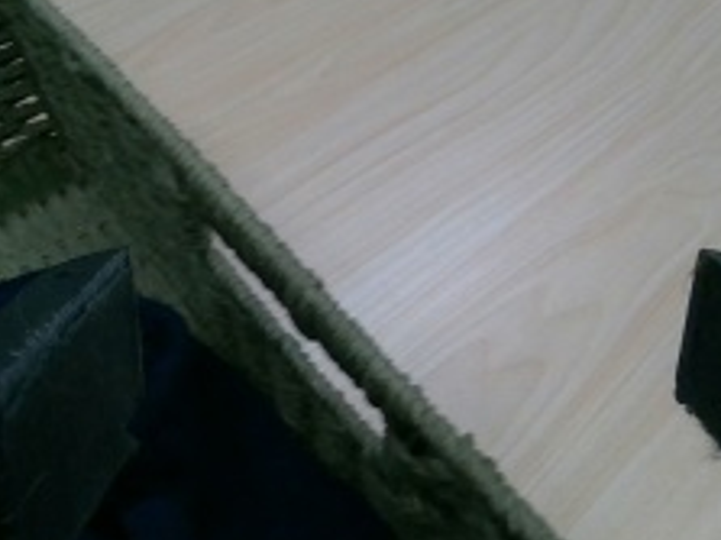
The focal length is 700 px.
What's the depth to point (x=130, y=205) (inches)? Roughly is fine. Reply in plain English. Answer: 10 inches, roughly.
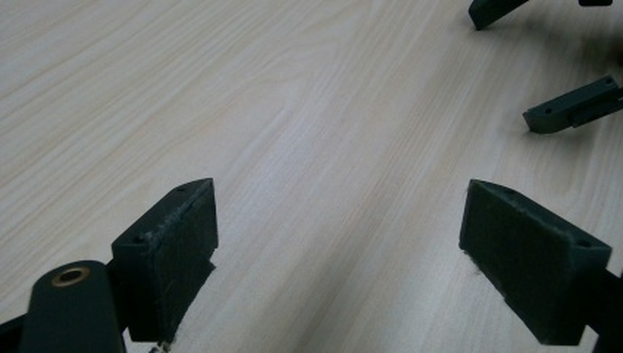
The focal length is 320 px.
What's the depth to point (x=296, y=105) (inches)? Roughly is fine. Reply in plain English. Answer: 8 inches, roughly.
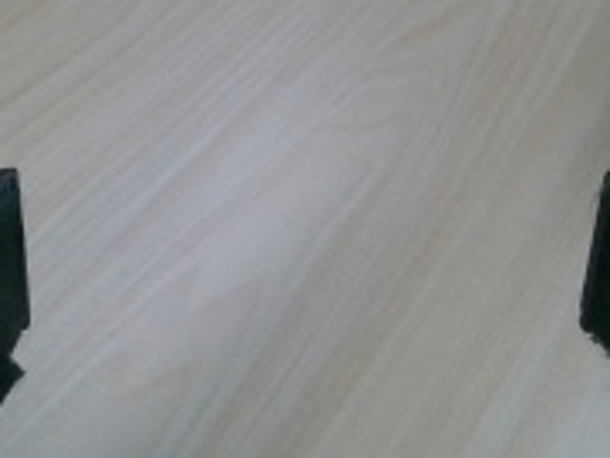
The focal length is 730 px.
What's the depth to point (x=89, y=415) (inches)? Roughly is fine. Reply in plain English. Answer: 9 inches, roughly.
